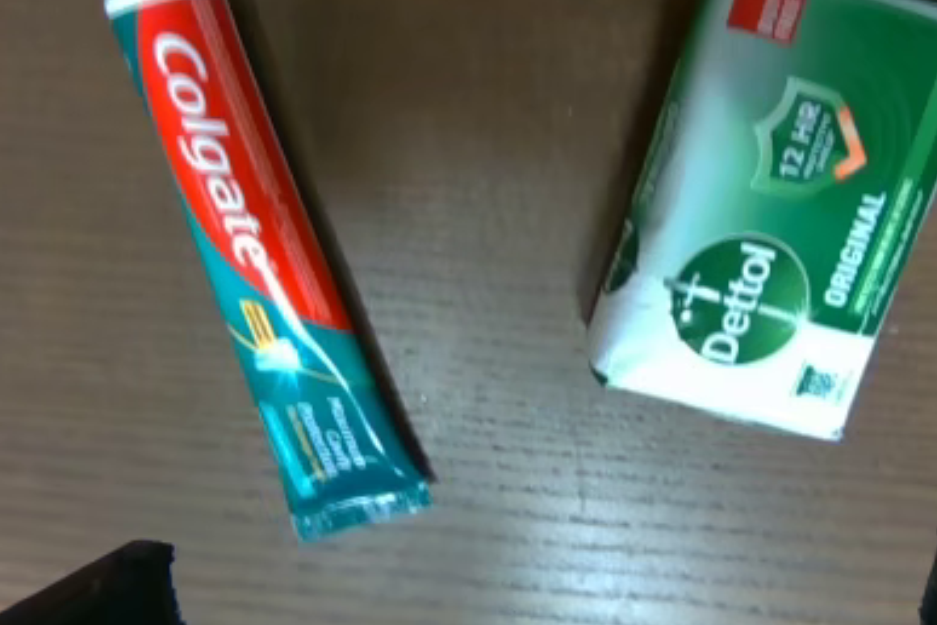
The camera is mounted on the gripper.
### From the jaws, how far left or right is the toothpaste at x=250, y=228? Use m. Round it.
left by 0.06

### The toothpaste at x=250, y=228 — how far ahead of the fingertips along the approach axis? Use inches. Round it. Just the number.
3

